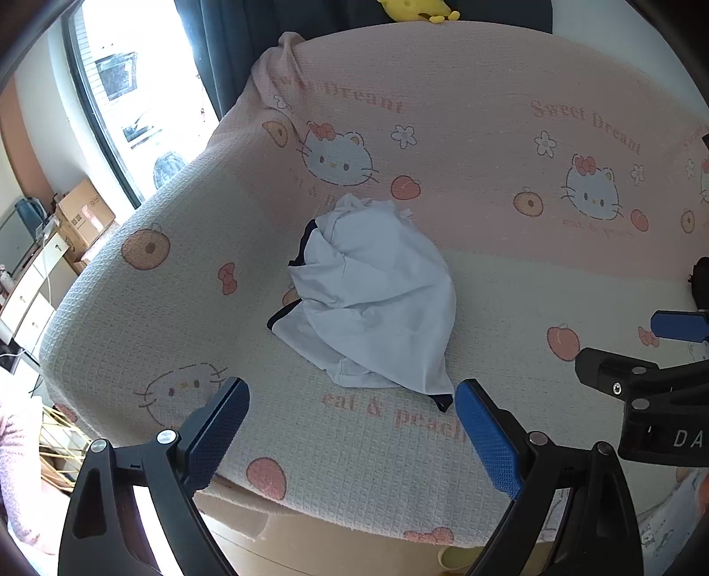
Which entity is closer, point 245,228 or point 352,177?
point 245,228

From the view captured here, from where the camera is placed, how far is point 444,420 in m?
0.274

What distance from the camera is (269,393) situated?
13.15 inches

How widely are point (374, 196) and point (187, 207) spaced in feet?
1.321

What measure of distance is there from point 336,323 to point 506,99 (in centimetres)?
55.5

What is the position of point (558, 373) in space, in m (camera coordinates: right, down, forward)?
(0.265, 0.090, 0.271)

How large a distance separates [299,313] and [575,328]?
41.2 cm

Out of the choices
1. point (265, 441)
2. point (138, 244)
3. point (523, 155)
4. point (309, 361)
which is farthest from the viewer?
point (523, 155)

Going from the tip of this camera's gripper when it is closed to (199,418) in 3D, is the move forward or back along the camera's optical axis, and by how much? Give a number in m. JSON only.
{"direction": "back", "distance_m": 0.053}

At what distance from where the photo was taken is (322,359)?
346mm

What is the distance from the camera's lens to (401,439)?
270 mm

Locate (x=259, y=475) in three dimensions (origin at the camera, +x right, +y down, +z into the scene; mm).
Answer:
(-110, 204, 266)

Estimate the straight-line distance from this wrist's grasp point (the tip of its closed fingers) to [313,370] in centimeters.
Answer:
22.9

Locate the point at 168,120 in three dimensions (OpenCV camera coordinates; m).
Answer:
(-1.167, -1.168, 1.157)

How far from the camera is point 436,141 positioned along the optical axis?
19.34 inches

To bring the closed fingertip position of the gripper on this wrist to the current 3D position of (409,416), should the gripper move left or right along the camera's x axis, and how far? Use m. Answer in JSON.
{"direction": "right", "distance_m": 0.066}

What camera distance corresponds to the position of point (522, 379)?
0.922 ft

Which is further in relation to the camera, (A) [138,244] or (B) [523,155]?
(B) [523,155]

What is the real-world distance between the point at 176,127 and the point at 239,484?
192.4 cm

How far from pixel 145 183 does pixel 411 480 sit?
1.842 metres

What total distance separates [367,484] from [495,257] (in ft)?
1.274

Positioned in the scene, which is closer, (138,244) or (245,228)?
(138,244)

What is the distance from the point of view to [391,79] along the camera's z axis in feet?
1.386

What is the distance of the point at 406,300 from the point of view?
0.320m

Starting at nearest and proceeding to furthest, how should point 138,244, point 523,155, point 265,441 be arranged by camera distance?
point 138,244 → point 265,441 → point 523,155

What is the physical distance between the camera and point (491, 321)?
0.341m

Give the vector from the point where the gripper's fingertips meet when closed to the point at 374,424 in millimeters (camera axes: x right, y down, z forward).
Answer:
(26, 101, 157)
